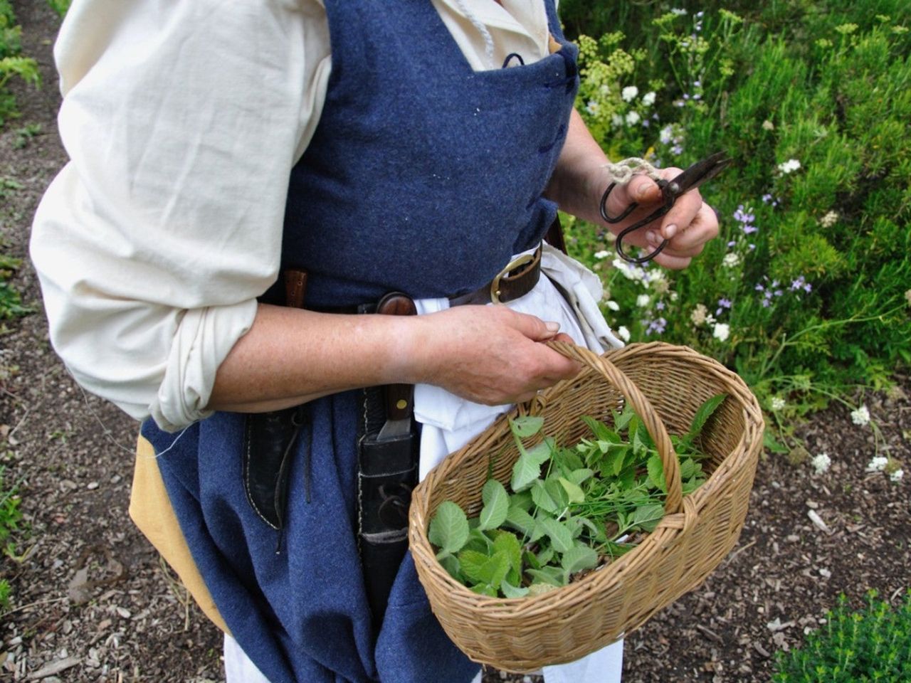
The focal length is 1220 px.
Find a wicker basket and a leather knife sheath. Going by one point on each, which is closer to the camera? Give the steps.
Wicker basket: at (636, 569), depth ≈ 92.5 cm
Leather knife sheath: at (273, 439), depth ≈ 103.5 cm
Comparison: 92.5 < 103.5
Closer to the camera: wicker basket
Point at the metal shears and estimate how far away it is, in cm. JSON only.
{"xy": [669, 198], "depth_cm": 113.7}
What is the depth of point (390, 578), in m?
1.085
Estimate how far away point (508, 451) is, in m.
1.098
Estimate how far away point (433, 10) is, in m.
0.930
